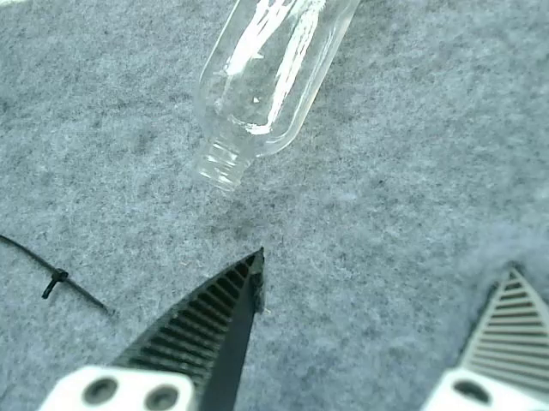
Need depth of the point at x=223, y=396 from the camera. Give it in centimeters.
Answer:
8.4 centimeters
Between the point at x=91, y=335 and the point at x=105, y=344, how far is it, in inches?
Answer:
0.3 inches
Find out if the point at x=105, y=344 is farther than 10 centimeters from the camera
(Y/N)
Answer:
Y
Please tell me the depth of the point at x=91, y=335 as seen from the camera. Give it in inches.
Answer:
6.4 inches
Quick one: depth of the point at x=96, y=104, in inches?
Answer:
7.8 inches
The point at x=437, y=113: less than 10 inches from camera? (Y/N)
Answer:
Y
